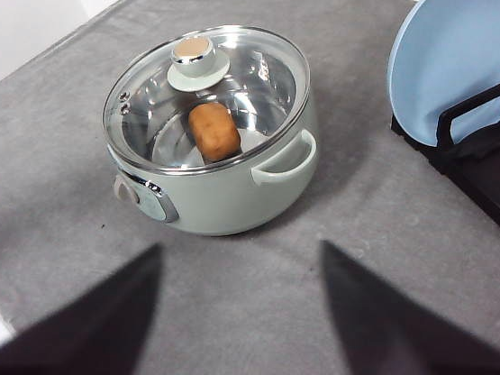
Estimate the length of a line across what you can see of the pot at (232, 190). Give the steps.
True size ≈ 23.1 cm
Opposite edges: (106, 148), (316, 117)
Apparent size = sqrt((316 - 106)^2 + (148 - 117)^2) = 212 px
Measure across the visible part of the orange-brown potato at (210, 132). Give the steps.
True size ≈ 5.2 cm
Opposite edges: (194, 138), (234, 124)
Apparent size = sqrt((234 - 194)^2 + (138 - 124)^2) = 42 px
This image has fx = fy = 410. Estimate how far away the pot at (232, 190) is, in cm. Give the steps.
Depth = focal length * true size / apparent size = 410 * 23.1 / 212 = 44.7 cm
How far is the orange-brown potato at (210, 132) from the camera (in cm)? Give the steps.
Depth = focal length * true size / apparent size = 410 * 5.2 / 42 = 50.8 cm
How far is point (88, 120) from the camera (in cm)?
69.6
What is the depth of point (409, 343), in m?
0.073
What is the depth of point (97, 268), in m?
0.501
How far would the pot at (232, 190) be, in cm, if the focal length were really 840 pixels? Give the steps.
Depth = focal length * true size / apparent size = 840 * 23.1 / 212 = 91.5 cm
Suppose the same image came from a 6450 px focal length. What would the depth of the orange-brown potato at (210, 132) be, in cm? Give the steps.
Depth = focal length * true size / apparent size = 6450 * 5.2 / 42 = 798.6 cm
